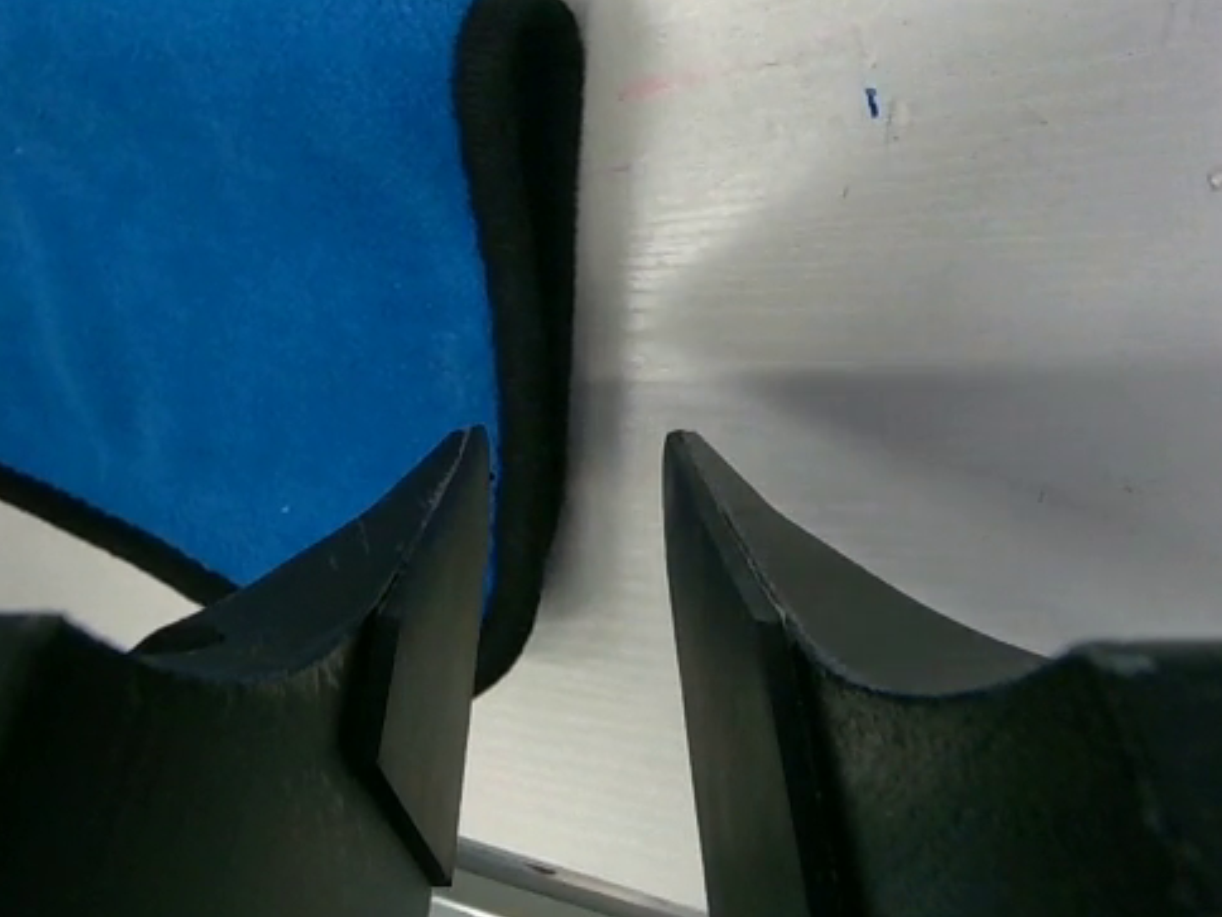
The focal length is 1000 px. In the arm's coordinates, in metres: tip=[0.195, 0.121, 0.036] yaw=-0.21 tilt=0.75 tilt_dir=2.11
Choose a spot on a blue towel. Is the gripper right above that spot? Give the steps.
Blue towel: pixel (190, 231)
Going straight down, the gripper lands at: (659, 395)
Offset right in the picture ≈ -0.103 m
Offset up in the picture ≈ 0.018 m
Picture right, in the arm's axes = (cos(yaw), sin(yaw)) = (cos(-0.21), sin(-0.21)) = (0.978, -0.208)
Picture up, in the arm's axes = (-sin(yaw), cos(yaw)) = (0.208, 0.978)
Move = offset right × picture right + offset up × picture up = -0.103 × (0.978, -0.208) + 0.018 × (0.208, 0.978) = (-0.097, 0.039) m
Goal = tip + move = (0.195, 0.121) + (-0.097, 0.039) = (0.098, 0.160) m
Length of the move = √((-0.097)² + 0.039²) = 0.105 m
Lined up (within 0.02 m)? 0.105 ≥ 0.02, so no
